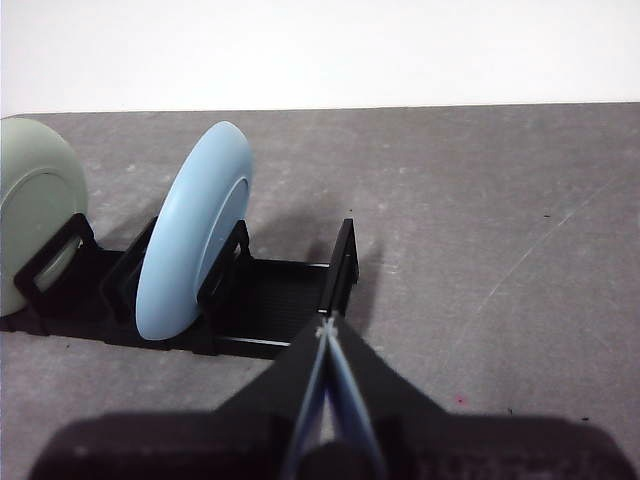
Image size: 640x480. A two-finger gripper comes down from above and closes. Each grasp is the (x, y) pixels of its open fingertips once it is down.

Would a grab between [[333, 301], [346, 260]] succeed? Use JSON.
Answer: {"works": false, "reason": "too_narrow"}

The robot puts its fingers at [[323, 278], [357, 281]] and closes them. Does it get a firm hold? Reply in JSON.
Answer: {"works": true}

